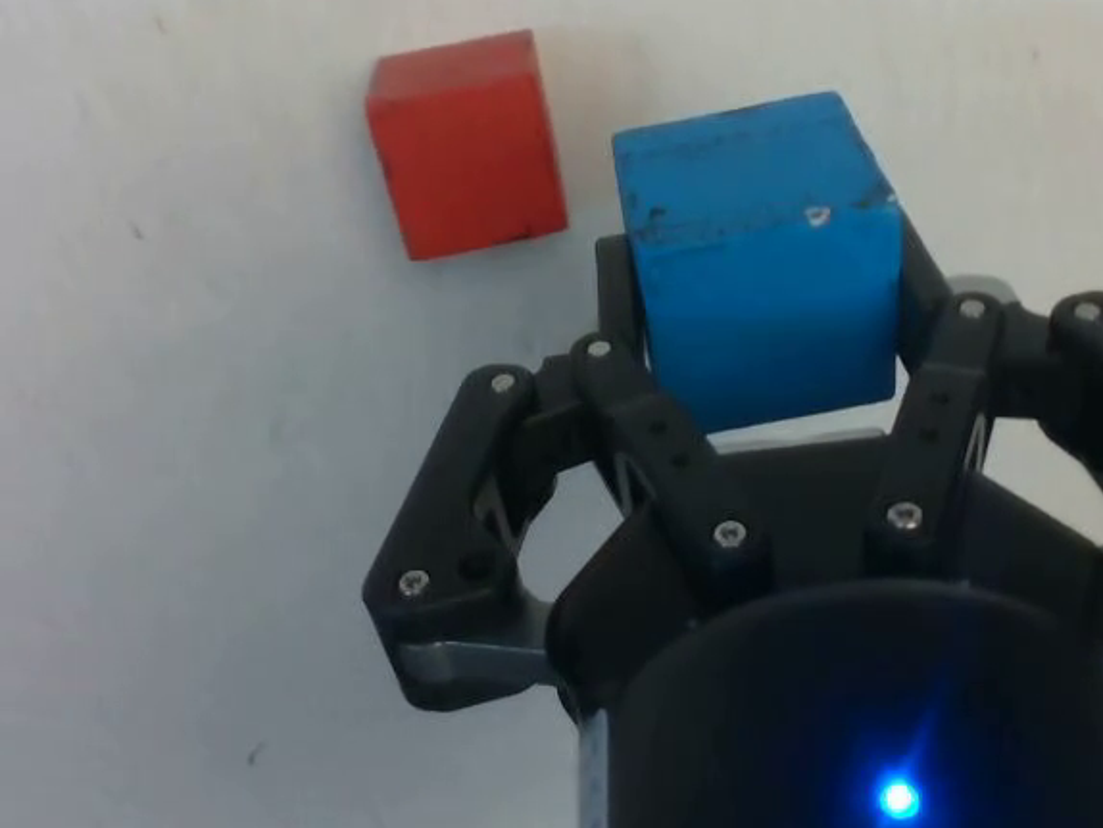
Side to side, the width of the red cube at [465, 143] is about 49 mm.
The distance between the lens and the blue cube at [759, 252] is 200 mm.
A straight line from the blue cube at [759, 252] to the red cube at [465, 143] would be 156 mm long.
